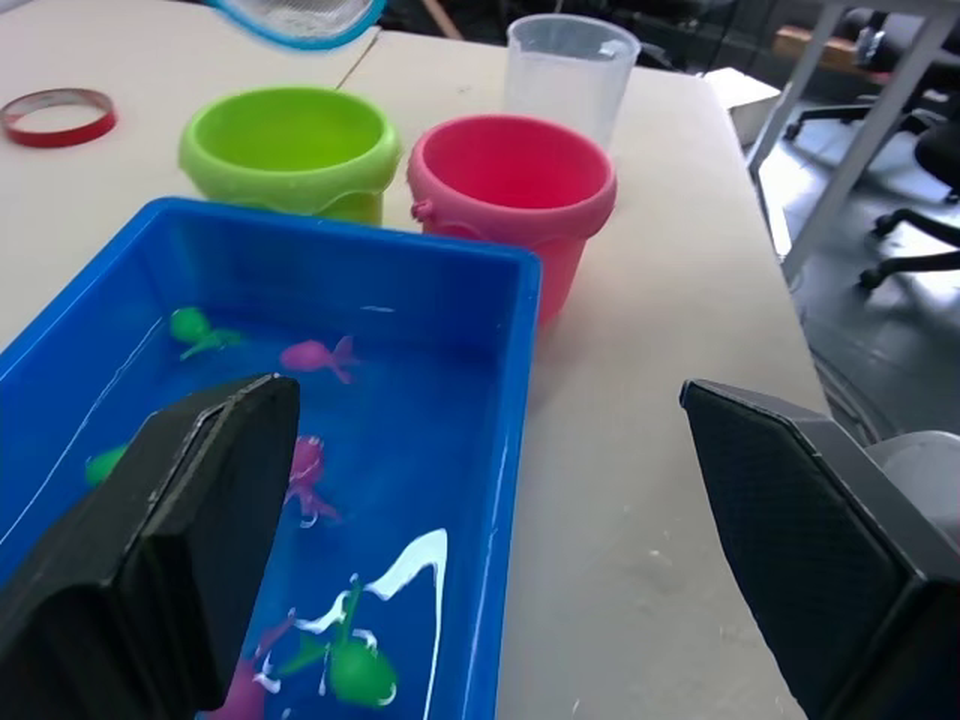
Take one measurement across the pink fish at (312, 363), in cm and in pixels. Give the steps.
Real size ≈ 3.5 cm
Edge pixels: (284, 367), (354, 358)
Apparent size = sqrt((354 - 284)^2 + (367 - 358)^2) = 71 px
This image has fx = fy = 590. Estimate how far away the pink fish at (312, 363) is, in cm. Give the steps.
Distance from the camera = focal length * real size / apparent size = 590 * 3.5 / 71 = 29.1 cm
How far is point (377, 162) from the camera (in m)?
0.315
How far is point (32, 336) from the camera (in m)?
0.224
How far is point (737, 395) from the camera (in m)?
0.086
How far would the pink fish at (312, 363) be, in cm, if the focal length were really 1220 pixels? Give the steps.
Distance from the camera = focal length * real size / apparent size = 1220 * 3.5 / 71 = 60.1 cm
